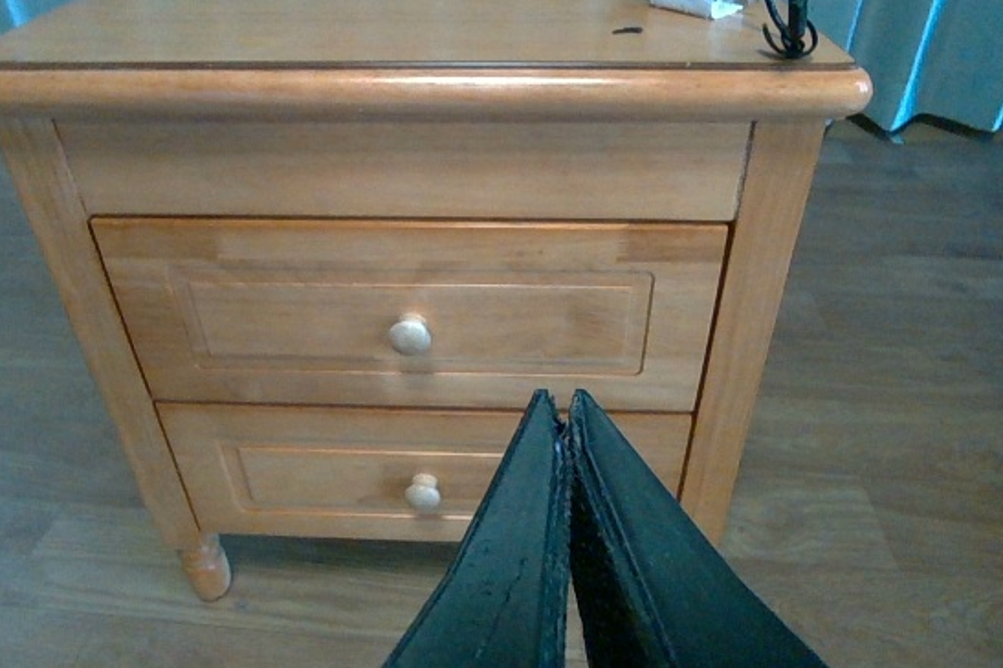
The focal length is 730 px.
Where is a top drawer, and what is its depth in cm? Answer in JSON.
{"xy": [145, 169], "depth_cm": 40.3}
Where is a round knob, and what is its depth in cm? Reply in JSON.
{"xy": [411, 336], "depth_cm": 43.5}
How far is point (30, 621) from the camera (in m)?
0.63
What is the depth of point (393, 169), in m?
0.40
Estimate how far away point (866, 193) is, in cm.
123.8
